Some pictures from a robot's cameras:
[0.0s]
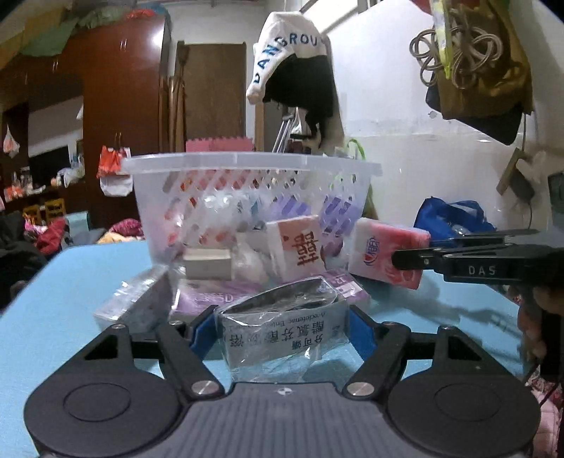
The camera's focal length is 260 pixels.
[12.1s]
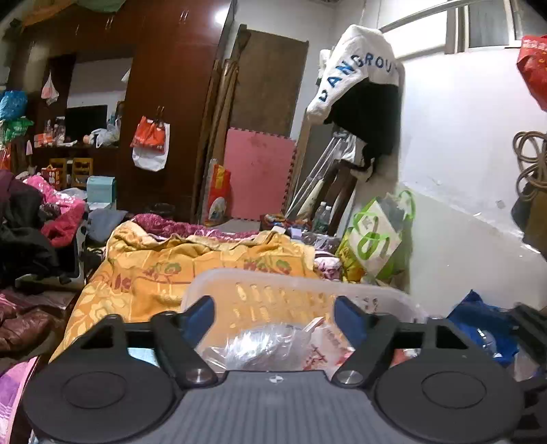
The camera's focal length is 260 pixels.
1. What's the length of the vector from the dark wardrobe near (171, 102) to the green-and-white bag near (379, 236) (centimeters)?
200.1 cm.
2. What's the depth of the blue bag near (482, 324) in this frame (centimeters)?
53.8 cm.
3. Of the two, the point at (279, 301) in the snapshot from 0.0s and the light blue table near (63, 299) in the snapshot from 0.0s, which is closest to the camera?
The point at (279, 301) in the snapshot from 0.0s.
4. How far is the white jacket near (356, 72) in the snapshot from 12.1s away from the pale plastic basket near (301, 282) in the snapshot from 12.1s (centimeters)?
105.5 cm.
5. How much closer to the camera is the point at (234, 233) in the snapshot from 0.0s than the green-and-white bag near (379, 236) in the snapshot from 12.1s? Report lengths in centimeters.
69.1 cm.
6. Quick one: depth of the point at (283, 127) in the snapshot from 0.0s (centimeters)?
186.7 cm.
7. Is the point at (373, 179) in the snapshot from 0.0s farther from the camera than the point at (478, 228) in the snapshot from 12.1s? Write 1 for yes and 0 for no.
1
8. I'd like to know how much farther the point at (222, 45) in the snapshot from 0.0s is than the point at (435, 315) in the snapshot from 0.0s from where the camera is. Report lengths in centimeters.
205.0 cm.
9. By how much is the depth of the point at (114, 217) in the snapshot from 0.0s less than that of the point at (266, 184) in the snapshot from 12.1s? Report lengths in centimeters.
61.0 cm.
